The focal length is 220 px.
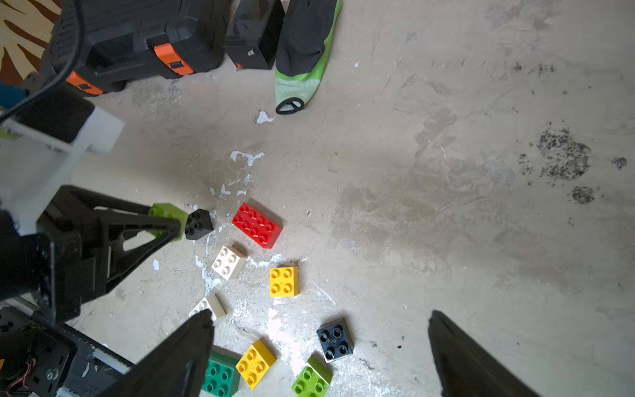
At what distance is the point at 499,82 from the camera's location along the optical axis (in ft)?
0.93

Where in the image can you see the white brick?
[210, 306]

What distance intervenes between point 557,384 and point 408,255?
162 mm

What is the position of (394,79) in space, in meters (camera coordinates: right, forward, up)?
(0.113, 0.321, 0.158)

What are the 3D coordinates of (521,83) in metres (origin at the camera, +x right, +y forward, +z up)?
(0.256, 0.277, 0.132)

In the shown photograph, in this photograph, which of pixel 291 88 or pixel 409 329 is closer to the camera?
pixel 409 329

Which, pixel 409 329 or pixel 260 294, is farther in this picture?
pixel 260 294

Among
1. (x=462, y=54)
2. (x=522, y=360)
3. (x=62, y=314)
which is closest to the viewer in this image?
(x=62, y=314)

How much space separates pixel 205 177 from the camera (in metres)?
0.36

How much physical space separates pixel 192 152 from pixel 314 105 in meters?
0.22

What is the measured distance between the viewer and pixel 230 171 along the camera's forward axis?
35.5 cm

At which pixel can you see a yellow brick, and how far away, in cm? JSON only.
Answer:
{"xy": [256, 363], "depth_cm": 26.0}

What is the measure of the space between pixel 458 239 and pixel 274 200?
23.5 cm

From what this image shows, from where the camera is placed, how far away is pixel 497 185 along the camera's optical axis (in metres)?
0.26

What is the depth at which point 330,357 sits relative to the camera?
9.60 inches

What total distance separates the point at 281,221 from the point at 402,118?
0.21 metres

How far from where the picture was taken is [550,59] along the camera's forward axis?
0.28 metres

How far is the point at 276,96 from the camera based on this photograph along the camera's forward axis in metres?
0.34

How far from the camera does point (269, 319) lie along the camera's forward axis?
0.29 m
